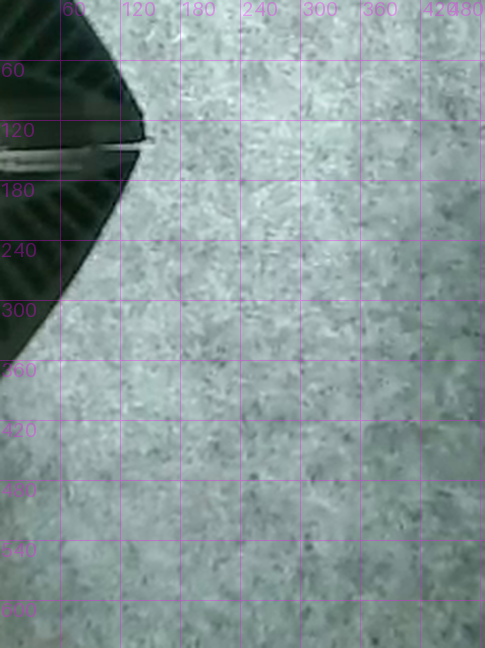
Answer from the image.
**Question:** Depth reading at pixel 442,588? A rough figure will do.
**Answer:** The depth is 17 centimetres.

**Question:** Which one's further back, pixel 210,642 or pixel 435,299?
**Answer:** Probably pixel 210,642.

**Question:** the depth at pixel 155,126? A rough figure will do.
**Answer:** About 18 centimetres.

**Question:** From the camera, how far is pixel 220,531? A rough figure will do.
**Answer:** About 19 centimetres.

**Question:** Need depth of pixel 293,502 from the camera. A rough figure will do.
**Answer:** Close to 18 centimetres.

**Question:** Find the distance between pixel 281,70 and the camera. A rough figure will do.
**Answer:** About 17 centimetres.

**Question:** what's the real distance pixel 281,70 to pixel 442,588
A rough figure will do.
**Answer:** Just about 10 centimetres.

